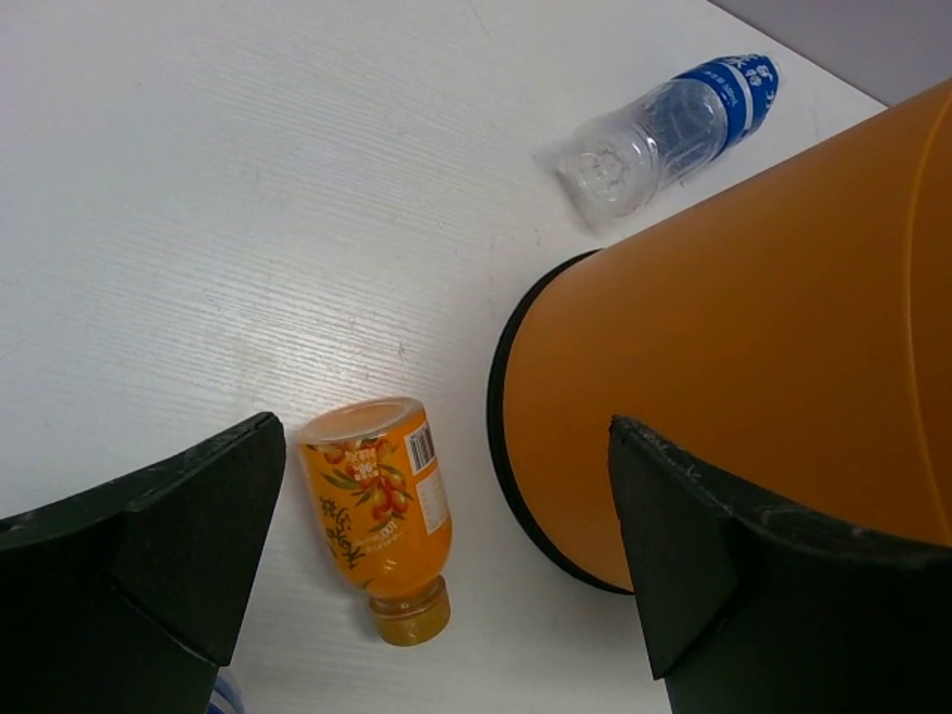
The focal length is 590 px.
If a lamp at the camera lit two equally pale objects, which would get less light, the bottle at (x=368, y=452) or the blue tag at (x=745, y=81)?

The blue tag.

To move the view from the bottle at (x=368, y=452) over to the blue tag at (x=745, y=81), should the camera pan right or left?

Right.

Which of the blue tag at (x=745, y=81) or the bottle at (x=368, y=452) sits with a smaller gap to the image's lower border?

The bottle.

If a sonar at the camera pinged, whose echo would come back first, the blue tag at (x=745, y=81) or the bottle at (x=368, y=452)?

The bottle.

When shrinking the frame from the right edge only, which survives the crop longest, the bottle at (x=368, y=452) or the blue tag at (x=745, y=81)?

The bottle.

